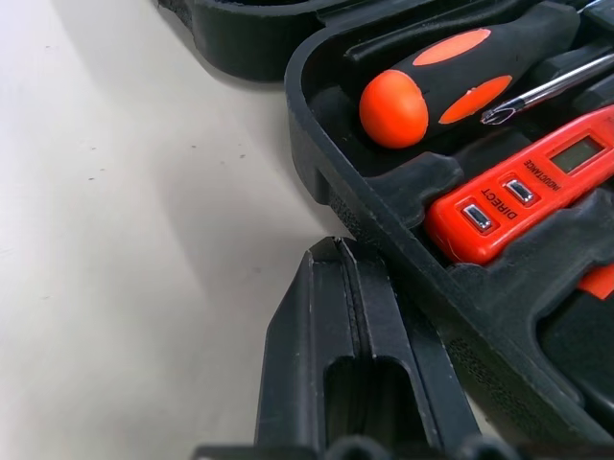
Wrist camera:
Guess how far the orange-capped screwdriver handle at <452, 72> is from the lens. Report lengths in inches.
The orange-capped screwdriver handle at <452, 72> sits about 4.3 inches away.
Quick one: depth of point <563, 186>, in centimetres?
It's roughly 10.1 centimetres from the lens.
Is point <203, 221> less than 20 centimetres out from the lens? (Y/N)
Y
